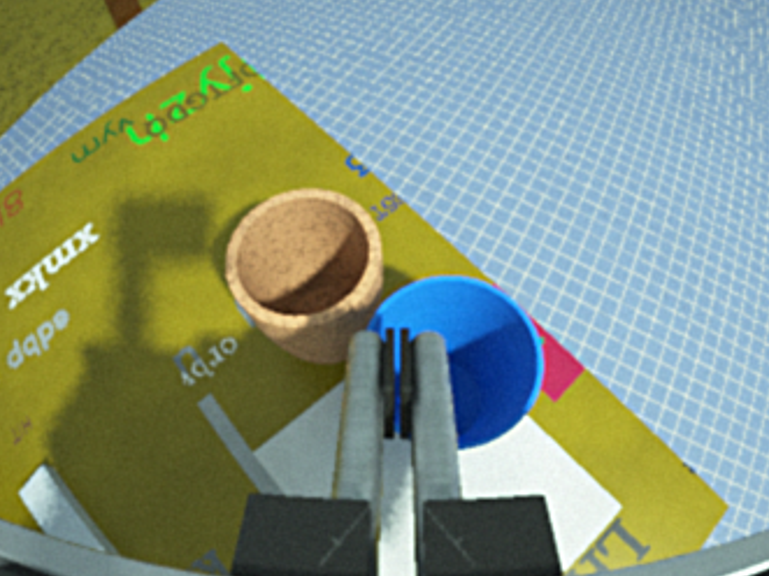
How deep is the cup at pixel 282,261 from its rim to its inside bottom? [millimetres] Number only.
54

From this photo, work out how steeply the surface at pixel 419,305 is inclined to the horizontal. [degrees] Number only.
83

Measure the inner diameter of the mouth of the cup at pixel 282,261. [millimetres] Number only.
41

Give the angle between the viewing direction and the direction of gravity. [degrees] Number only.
26

